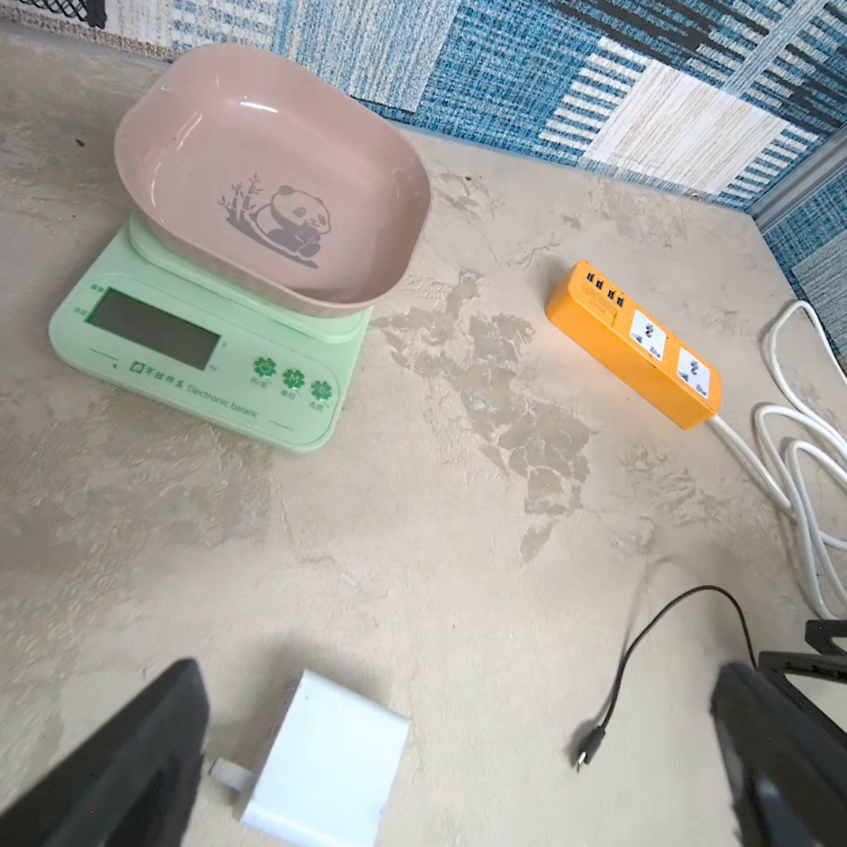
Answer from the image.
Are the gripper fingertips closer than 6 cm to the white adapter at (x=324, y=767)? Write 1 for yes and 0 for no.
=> 0
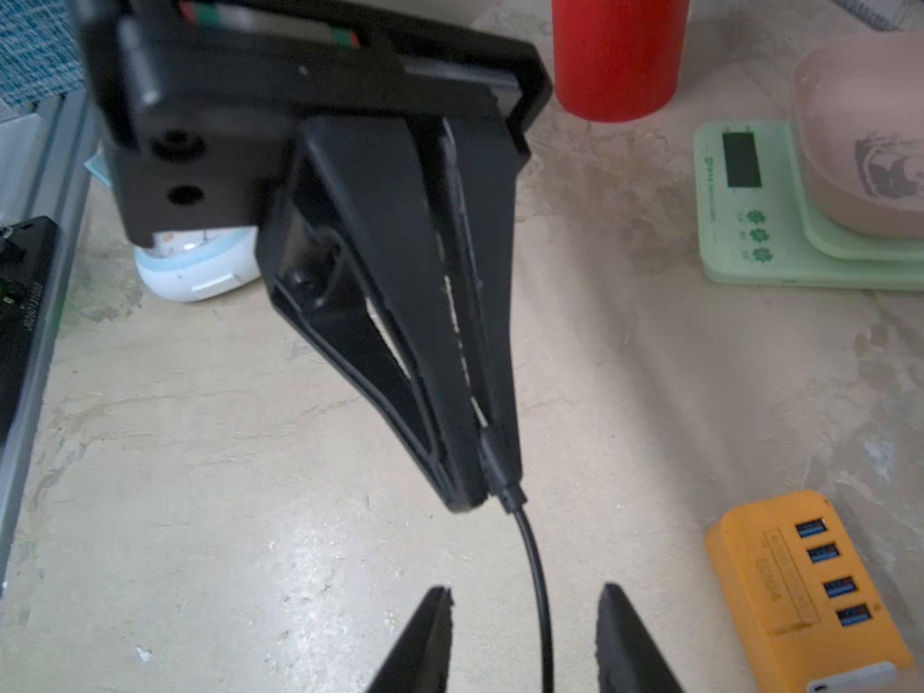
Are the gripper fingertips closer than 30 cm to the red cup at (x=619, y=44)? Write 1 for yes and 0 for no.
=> 0
